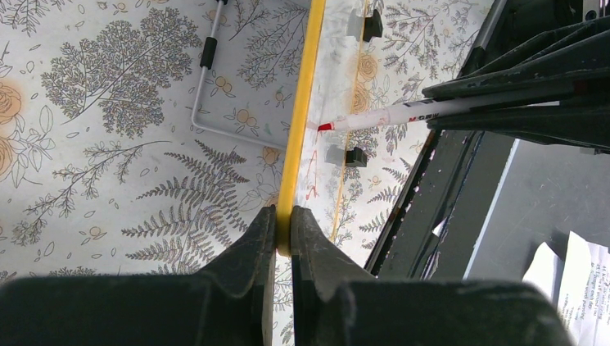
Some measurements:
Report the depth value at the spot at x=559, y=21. The camera is separated from the spot at x=559, y=21 by 44.3 cm.
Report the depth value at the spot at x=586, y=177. The camera is separated from the spot at x=586, y=177 by 58.2 cm.
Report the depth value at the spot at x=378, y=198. The camera is separated from the spot at x=378, y=198 by 39.4 cm.
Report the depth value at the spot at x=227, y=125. The camera is separated from the spot at x=227, y=125 by 31.8 cm.
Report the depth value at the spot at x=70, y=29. The camera is separated from the spot at x=70, y=29 by 26.5 cm.
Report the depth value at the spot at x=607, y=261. The camera is separated from the spot at x=607, y=261 by 58.5 cm.
